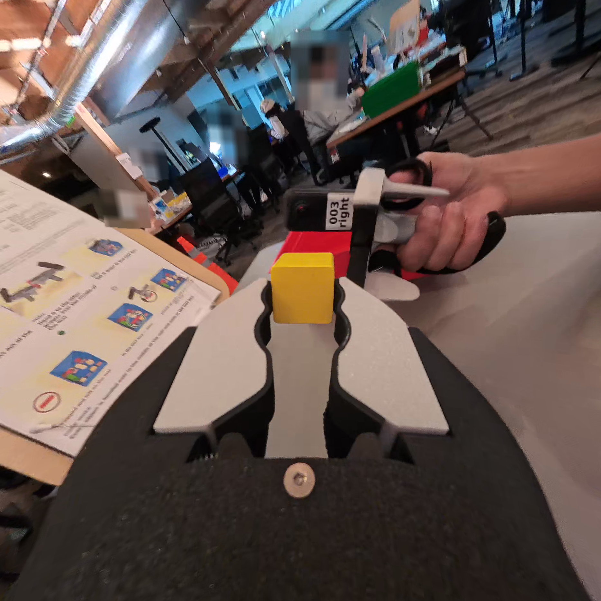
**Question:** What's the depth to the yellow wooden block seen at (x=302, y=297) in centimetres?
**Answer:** 12.1 cm from the camera.

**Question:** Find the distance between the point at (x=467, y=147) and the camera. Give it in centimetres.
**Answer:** Around 221.3 cm.

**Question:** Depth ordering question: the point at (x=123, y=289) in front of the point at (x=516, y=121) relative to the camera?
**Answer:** Yes.

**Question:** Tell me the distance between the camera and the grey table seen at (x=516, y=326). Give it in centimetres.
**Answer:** About 29.7 cm.

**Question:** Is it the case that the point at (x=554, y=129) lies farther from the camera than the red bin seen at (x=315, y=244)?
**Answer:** Yes.

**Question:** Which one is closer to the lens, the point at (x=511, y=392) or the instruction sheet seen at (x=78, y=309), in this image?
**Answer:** The point at (x=511, y=392).

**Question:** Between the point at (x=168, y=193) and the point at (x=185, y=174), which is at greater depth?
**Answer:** Farther: the point at (x=168, y=193)

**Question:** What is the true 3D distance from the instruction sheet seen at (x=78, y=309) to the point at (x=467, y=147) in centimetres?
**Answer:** Just about 286.5 cm.

